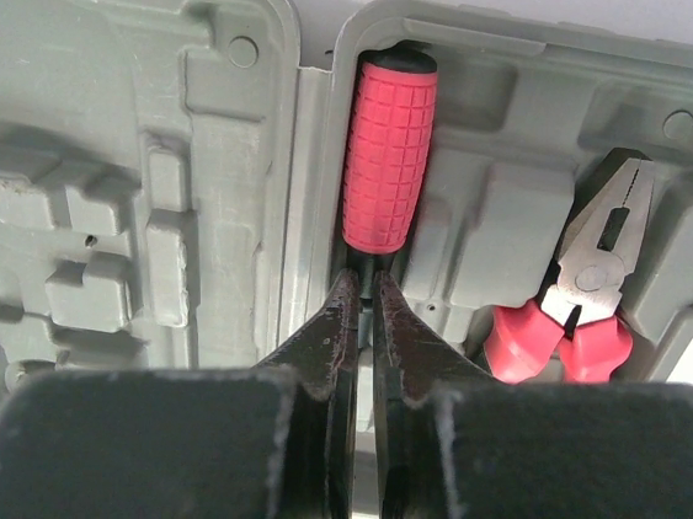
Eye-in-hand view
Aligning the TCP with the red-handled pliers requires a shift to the right.
